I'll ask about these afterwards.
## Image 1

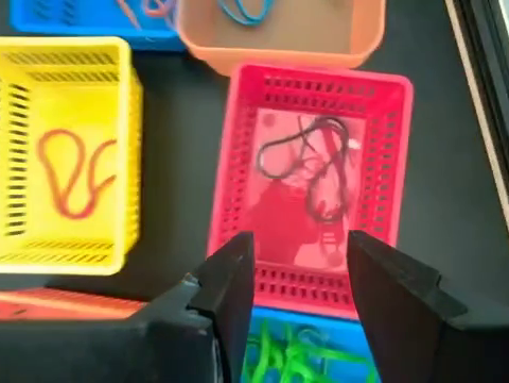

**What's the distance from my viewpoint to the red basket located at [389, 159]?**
around 22.3 cm

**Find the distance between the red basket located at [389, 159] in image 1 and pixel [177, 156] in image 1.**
around 15.9 cm

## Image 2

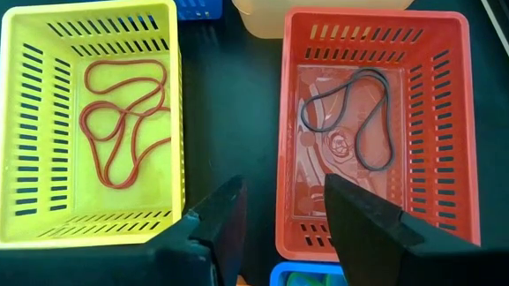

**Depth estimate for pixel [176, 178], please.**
around 16.9 cm

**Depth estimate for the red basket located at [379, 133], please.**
around 22.1 cm

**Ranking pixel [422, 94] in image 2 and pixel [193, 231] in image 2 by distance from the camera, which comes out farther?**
pixel [422, 94] in image 2

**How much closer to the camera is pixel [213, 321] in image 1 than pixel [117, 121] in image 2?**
16.9 cm

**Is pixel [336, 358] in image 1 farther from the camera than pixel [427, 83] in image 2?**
yes

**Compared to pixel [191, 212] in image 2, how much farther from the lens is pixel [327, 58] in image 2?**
around 14.8 cm

